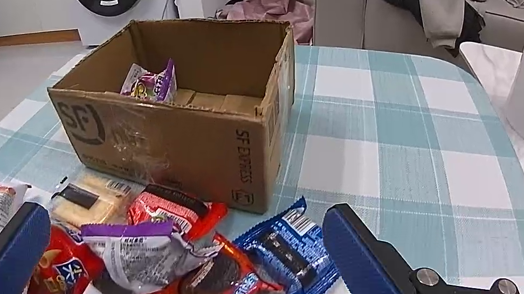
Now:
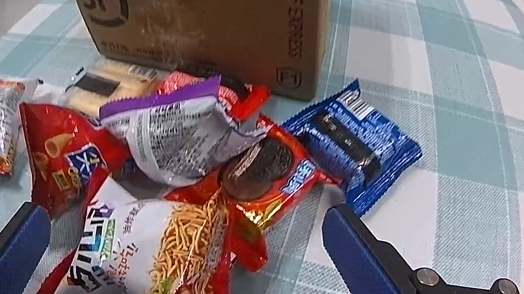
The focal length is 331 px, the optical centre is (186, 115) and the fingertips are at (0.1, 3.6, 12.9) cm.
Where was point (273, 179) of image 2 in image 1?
[223, 289]
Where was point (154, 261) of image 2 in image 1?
out of view
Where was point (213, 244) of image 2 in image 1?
out of view
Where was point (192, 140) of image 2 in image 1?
[155, 260]
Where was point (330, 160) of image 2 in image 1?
[273, 271]
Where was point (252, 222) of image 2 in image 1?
out of view
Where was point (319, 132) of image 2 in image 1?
[265, 248]
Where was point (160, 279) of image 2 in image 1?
out of view
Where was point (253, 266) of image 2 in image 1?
out of view
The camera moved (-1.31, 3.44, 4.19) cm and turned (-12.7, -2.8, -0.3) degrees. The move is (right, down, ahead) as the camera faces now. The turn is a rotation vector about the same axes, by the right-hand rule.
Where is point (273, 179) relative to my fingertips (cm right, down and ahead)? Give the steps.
In image 1: (223, 289)
Lens distortion: large, but it has little effect on this depth
Corrected for the turn = (223, 289) rotated by (12.7, 2.8, 0.3) degrees = (235, 205)
Shift in x = 235 - 273 = -38 px
Pixels from centre = 235 - 186 = 49 px
Depth = (focal length × move right - pixels from centre × move ahead) / shift = (331 × (-1.31) - 49 × 4.19) / (-38) = (-433.61 - 205.31) / (-38) = -638.92 / (-38) = 16.8 cm
Right of the camera ≈ 4.6 cm
Down from the camera ≈ 3.4 cm
Offset = (right, down, depth) - fingertips = (4.6, 3.4, 16.8) - (0.1, 3.6, 12.9) = (4.5, -0.2, 3.9) cm
Is that point where the fingertips would close? no
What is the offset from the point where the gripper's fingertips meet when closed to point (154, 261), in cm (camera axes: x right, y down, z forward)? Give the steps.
In image 1: out of view, so can't triangulate
Depth ≈ 12.6 cm
Right of the camera ≈ -1.3 cm
Down from the camera ≈ 6.0 cm
Offset = (right, down, depth) - fingertips = (-1.3, 6.0, 12.6) - (0.1, 3.6, 12.9) = (-1.4, 2.4, -0.3) cm
Is that point where the fingertips would close? no
